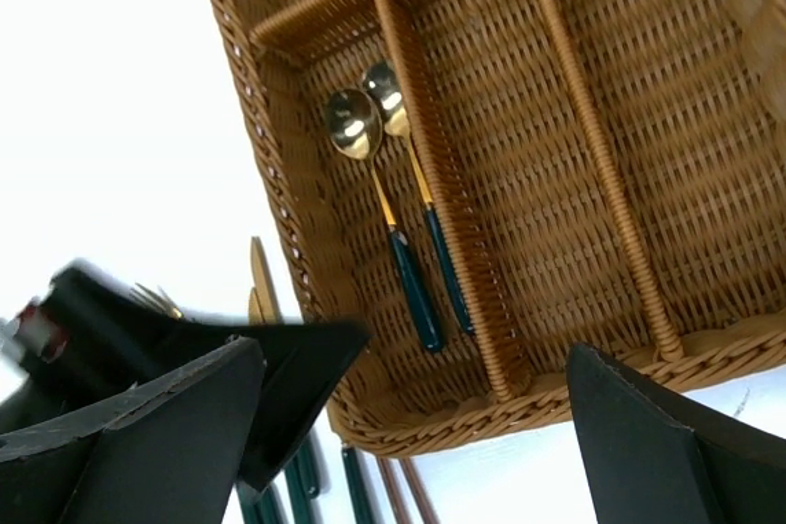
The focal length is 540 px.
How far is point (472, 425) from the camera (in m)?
0.292
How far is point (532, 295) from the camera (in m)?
0.331
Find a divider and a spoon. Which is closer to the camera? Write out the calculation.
Divider: pixel (665, 337), depth ≈ 25.5 cm
Spoon: pixel (355, 128), depth ≈ 34.4 cm
Comparison: 25.5 < 34.4
Closer to the camera: divider
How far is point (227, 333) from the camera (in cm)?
19.7
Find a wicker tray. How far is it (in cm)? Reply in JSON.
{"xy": [635, 125], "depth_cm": 30.6}
